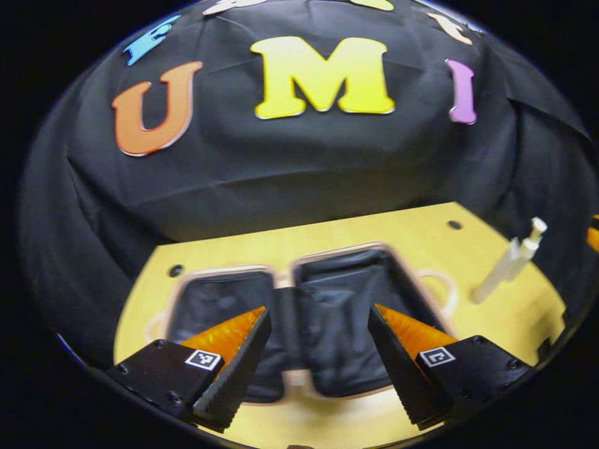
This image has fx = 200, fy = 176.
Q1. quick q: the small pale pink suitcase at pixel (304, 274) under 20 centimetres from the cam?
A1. nope

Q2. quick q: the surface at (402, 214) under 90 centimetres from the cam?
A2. yep

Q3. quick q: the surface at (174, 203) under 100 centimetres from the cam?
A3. yep

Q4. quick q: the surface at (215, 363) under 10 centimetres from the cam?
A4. yep

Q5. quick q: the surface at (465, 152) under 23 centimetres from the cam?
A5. nope

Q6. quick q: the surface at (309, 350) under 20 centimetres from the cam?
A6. nope

